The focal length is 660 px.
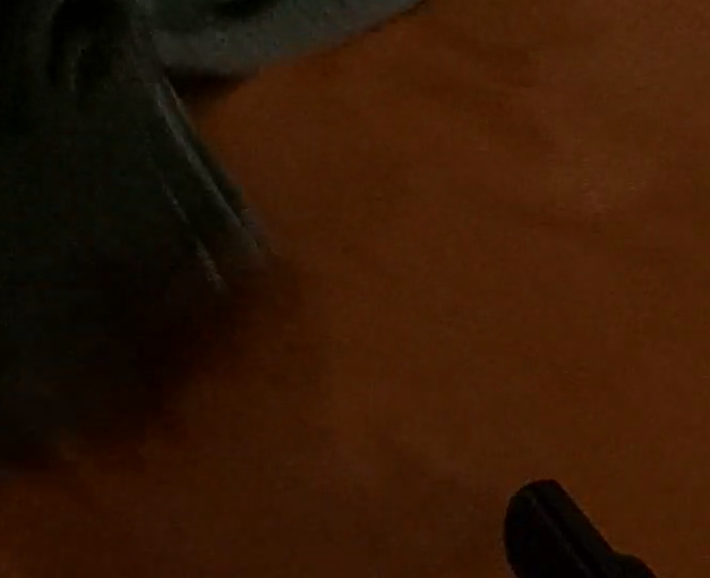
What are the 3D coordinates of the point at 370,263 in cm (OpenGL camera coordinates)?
(0.6, 0.9, -24.2)

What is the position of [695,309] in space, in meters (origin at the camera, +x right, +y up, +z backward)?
(0.113, -0.007, -0.196)

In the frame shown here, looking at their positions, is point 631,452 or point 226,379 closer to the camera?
point 631,452

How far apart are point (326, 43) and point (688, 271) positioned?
21.0 centimetres

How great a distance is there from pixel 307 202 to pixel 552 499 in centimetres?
18.6

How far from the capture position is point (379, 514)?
0.189 m

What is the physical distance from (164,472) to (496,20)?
0.253 m

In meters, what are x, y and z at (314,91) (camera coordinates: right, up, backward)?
(-0.017, 0.095, -0.308)

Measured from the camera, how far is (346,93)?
299 mm

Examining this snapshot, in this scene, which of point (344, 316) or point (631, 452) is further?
point (344, 316)

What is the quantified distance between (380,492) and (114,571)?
0.309ft

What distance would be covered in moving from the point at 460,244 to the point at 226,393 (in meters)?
0.099

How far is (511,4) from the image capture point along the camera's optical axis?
0.305 m

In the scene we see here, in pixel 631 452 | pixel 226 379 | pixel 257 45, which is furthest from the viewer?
pixel 257 45

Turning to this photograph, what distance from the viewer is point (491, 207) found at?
9.49 inches

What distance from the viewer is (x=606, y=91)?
25.6 cm

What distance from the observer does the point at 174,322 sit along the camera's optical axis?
248mm

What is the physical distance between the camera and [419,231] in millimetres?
244

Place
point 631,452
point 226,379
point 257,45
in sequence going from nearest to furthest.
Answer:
point 631,452 < point 226,379 < point 257,45

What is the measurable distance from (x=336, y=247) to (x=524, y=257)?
7.1 centimetres

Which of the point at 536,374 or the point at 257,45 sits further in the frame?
the point at 257,45

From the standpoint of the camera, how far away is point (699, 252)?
20.6 cm

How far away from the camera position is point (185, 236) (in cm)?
24.6
